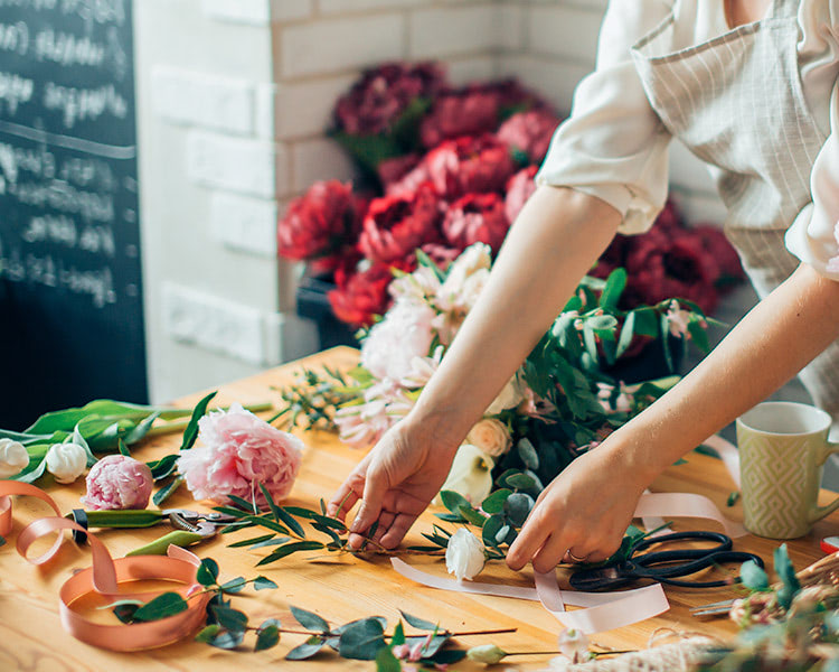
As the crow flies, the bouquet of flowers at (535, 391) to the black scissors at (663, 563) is 0.7 ft.
